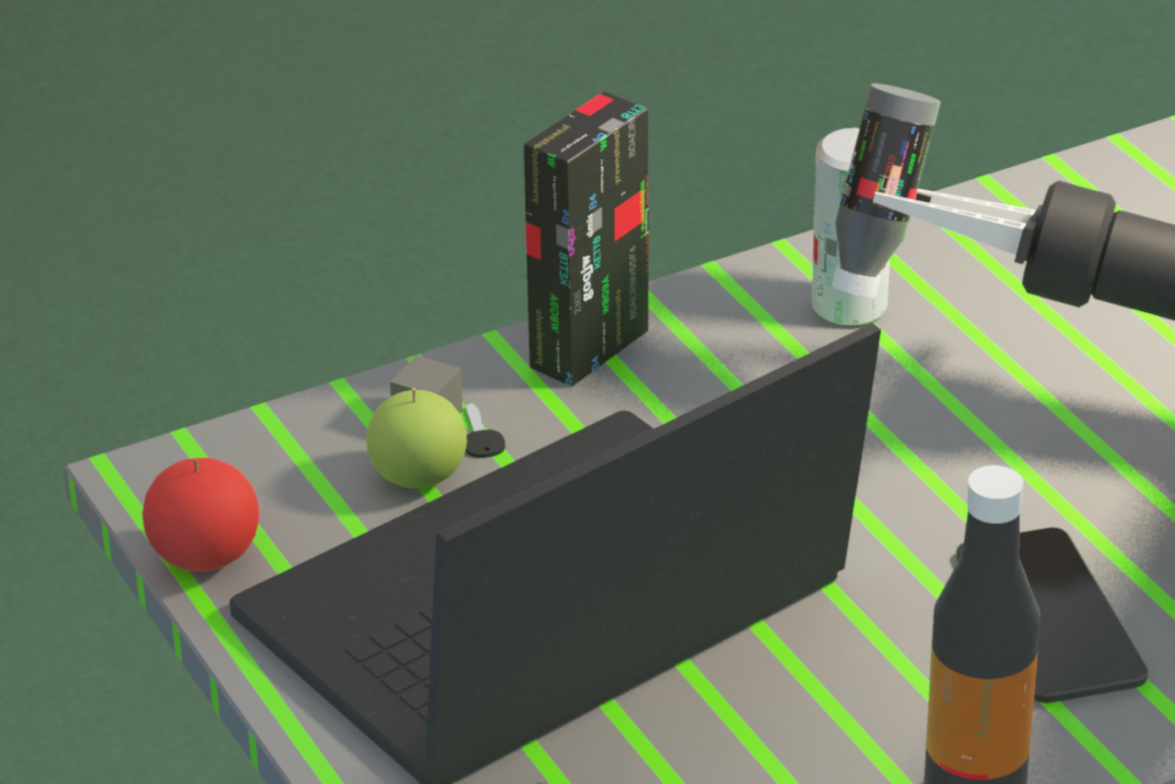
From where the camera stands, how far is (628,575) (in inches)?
82.26

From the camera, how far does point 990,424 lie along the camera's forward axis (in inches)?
93.74

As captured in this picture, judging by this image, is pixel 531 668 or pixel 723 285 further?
pixel 723 285

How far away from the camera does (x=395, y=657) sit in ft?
7.129

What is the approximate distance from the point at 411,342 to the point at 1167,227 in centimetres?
191.6

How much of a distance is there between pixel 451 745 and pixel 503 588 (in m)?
0.115

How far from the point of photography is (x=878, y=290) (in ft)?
8.082

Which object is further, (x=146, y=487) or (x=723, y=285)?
(x=723, y=285)

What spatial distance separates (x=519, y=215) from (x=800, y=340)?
1.902 meters

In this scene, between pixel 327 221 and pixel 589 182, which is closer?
pixel 589 182

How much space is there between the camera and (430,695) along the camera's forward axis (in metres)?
2.040

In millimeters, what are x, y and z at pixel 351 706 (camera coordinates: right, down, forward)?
(-142, 189, 2137)

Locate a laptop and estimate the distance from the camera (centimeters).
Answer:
(578, 567), 205.2 centimeters

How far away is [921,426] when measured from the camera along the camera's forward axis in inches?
93.72

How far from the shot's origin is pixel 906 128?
2.311m

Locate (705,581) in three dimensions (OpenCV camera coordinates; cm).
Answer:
(7.1, 11.5, 214.8)

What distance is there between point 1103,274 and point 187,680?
1581mm

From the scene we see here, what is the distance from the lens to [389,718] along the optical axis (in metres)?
2.128
